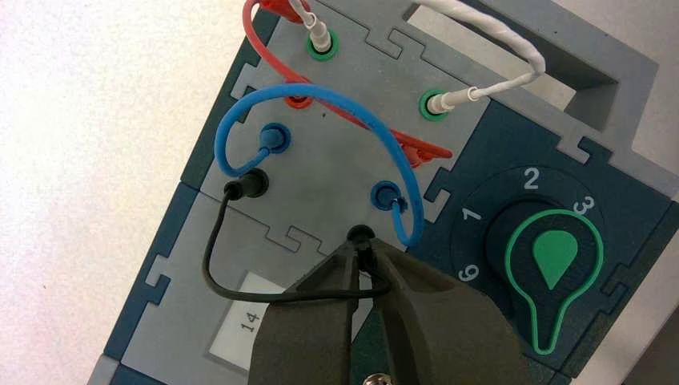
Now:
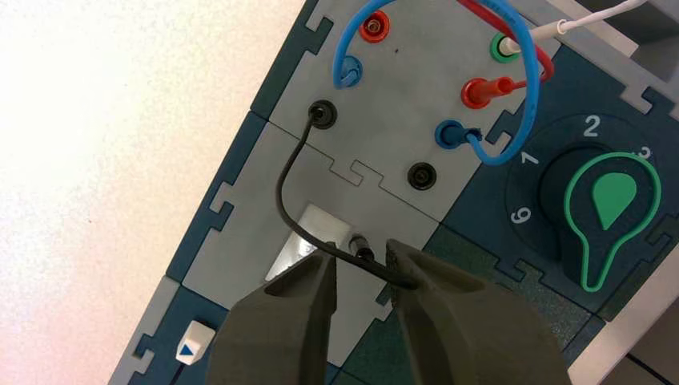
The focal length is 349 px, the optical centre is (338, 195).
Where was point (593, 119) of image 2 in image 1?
[532, 172]
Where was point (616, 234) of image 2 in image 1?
[564, 292]
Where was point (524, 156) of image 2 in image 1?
[466, 212]
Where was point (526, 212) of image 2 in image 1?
[474, 270]
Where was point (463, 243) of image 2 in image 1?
hidden
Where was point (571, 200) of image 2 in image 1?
[511, 261]
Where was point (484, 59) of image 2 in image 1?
[414, 118]
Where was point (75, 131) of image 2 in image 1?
[27, 196]
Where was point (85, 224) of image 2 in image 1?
[39, 289]
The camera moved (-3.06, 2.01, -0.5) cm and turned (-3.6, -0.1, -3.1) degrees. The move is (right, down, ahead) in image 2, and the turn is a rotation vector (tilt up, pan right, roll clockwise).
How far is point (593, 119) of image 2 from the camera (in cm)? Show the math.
Same point in image 1: (532, 172)
Lens distortion: small
With the camera's turn undone = (532, 172) rotated by (3.6, 0.1, 3.1) degrees = (535, 160)
Parallax in x = 535 - 593 = -58 px
Pixels from centre = 535 - 338 = 197 px
Depth = (focal length * move right - pixels from centre * move ahead) / parallax = (349 * (-3.06) - 197 * (-0.5)) / (-58) = (-1067.94 - (-98.5)) / (-58) = -969.44 / (-58) = 16.7 cm
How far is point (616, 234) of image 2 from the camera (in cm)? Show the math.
Same point in image 1: (564, 292)
Lens distortion: small
With the camera's turn undone = (564, 292) rotated by (3.6, 0.1, 3.1) degrees = (556, 281)
Parallax in x = 556 - 616 = -60 px
Pixels from centre = 556 - 338 = 218 px
Depth = (focal length * move right - pixels from centre * move ahead) / parallax = (349 * (-3.06) - 218 * (-0.5)) / (-60) = (-1067.94 - (-109)) / (-60) = -958.94 / (-60) = 16.0 cm
